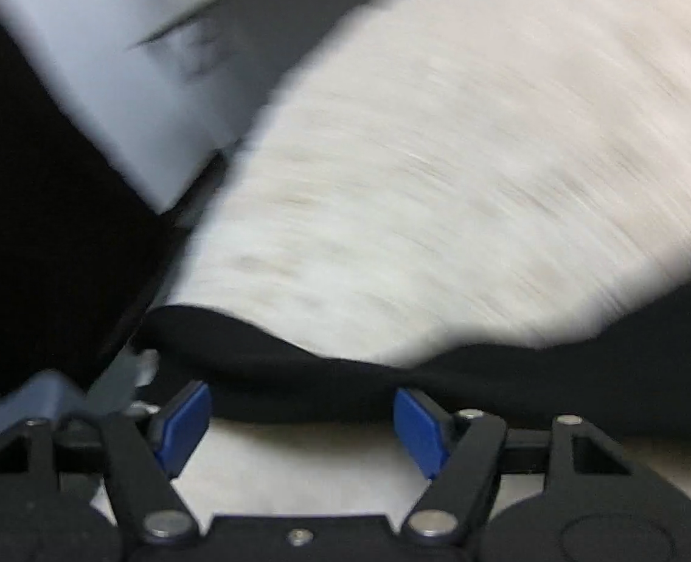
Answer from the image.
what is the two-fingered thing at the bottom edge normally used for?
it's used for grabbing and holding things.
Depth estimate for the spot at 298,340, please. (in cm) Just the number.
24.9
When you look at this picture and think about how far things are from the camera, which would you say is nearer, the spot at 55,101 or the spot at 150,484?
spot at 150,484
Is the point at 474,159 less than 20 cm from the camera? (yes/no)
No
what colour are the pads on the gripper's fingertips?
blue
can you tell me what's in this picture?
it's a blurry, tilted view past a gripper's two fingers, with a strip of dark cloth-like material lying across a pale surface.
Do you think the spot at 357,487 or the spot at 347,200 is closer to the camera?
spot at 357,487
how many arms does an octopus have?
eight
